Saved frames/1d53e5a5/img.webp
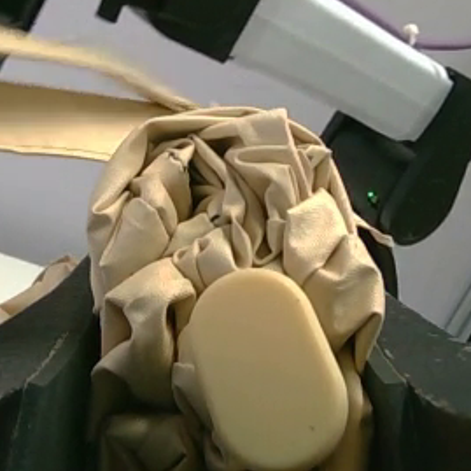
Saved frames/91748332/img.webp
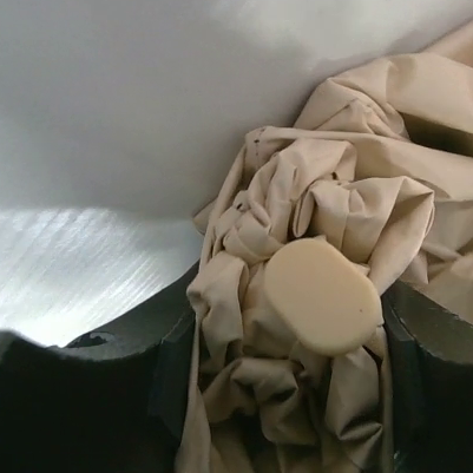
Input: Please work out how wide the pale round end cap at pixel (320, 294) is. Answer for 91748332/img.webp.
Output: 2.3 cm
